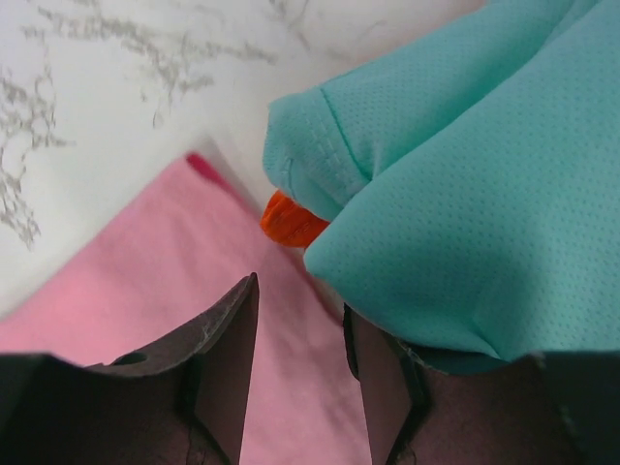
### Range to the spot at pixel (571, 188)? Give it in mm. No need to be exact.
82 mm

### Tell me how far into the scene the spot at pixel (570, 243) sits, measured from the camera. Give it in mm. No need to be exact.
83 mm

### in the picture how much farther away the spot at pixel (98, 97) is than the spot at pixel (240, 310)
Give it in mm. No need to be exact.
54 mm

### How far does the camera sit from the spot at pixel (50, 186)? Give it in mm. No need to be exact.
175 mm

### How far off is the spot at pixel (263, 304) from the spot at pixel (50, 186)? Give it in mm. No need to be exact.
114 mm

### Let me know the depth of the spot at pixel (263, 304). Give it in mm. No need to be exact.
164 mm

